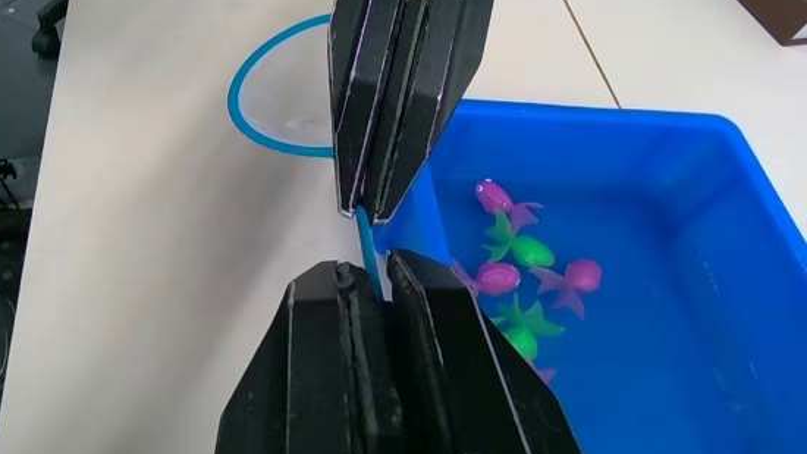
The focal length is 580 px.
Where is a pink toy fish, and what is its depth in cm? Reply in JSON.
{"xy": [583, 274], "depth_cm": 28.7}
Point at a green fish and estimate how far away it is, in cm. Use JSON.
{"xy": [531, 251], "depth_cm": 28.7}
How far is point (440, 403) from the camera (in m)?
0.061
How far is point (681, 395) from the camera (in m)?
0.270
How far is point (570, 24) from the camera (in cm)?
45.4
